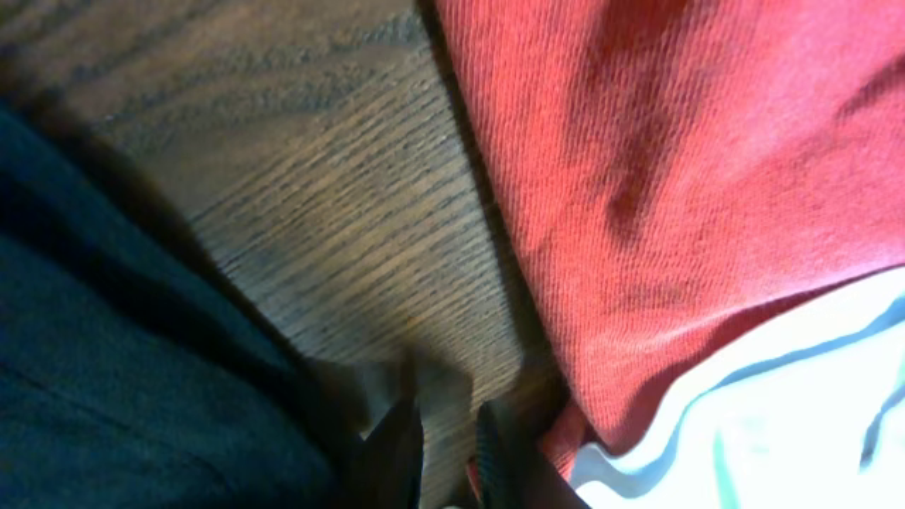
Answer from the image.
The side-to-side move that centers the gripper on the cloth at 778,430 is 6.7 centimetres right.
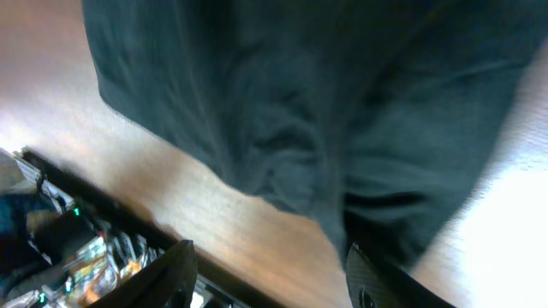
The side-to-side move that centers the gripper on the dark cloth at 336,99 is 3.6 centimetres right.
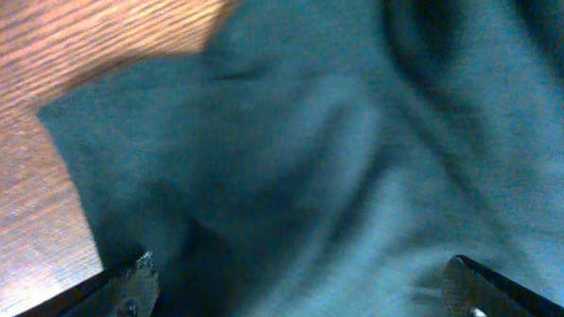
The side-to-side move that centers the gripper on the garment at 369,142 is 2.8 centimetres right.
